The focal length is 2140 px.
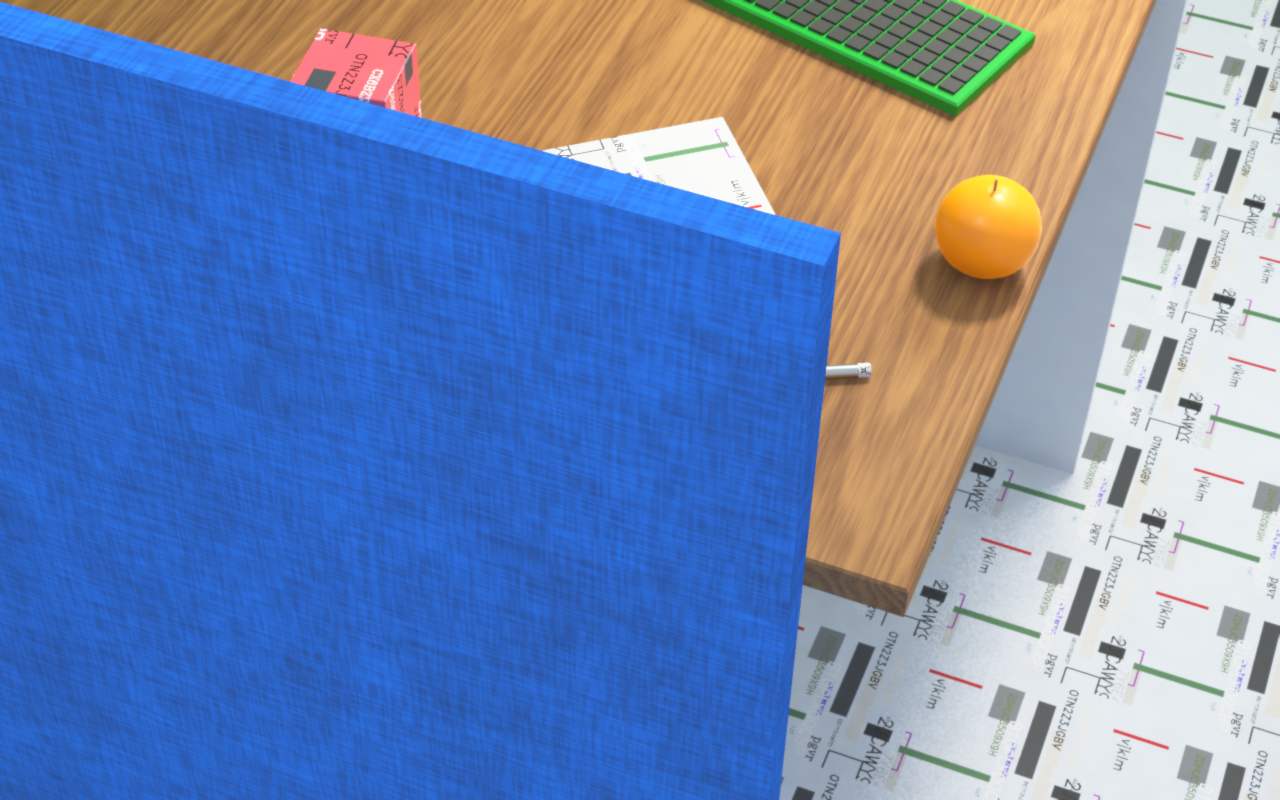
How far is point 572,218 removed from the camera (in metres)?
0.83

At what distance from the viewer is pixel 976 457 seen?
272.1cm

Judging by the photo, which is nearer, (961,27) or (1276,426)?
(961,27)

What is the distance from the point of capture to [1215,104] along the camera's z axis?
3234mm

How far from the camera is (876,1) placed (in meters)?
1.89

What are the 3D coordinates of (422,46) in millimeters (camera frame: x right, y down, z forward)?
(-189, -308, 1860)

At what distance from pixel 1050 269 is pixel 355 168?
174.0 cm

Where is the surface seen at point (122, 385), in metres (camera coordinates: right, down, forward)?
(-0.247, -0.007, 1.022)

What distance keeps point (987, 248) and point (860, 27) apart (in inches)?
13.18

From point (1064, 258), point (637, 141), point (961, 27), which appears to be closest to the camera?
point (637, 141)

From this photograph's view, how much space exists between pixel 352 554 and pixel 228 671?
16.6 centimetres

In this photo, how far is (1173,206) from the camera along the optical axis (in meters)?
3.07

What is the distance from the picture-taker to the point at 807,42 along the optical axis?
1859 millimetres

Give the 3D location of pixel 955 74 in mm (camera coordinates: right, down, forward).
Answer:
(268, -276, 1816)

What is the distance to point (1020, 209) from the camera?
1.61 metres

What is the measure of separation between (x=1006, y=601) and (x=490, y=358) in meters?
1.75

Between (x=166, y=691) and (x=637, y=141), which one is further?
(x=637, y=141)

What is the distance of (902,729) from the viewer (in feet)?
7.96

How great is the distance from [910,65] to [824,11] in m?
0.10

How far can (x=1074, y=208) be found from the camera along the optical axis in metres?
2.42

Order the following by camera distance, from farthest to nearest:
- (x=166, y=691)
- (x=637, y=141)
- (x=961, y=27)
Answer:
(x=961, y=27) > (x=637, y=141) > (x=166, y=691)

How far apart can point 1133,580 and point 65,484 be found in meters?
1.74
